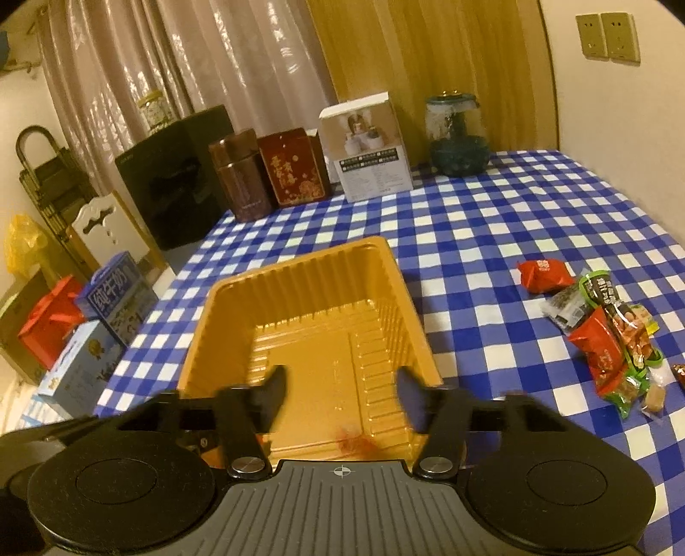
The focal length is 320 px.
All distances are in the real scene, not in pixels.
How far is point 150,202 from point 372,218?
768 millimetres

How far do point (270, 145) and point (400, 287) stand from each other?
46.8cm

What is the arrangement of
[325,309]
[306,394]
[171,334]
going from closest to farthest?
[306,394] → [325,309] → [171,334]

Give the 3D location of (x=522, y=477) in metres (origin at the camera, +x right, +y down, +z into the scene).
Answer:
(0.036, 0.036, 0.048)

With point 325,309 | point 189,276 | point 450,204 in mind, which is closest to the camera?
point 325,309

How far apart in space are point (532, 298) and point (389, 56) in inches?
22.10

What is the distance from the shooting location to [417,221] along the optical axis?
486 mm

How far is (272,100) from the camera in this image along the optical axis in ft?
4.40

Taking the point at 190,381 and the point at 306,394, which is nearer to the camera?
the point at 190,381

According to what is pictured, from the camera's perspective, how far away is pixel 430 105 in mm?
508

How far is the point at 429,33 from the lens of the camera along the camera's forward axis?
1.565 feet

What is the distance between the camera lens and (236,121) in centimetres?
141.7

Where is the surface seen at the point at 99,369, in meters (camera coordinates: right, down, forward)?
(-0.665, 0.203, 0.679)

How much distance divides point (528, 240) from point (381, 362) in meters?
0.27

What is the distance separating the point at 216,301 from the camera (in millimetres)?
351

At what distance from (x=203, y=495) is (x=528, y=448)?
6.8 cm

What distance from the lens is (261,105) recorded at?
1352mm

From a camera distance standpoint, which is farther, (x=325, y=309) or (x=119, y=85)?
(x=119, y=85)

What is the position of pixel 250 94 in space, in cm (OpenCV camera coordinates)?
(-44.4, -98.9, 130.3)

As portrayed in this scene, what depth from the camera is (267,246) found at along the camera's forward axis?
22.07 inches

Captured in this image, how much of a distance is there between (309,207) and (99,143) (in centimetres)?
184.8

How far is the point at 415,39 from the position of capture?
49.2 centimetres

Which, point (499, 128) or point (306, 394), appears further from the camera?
point (499, 128)
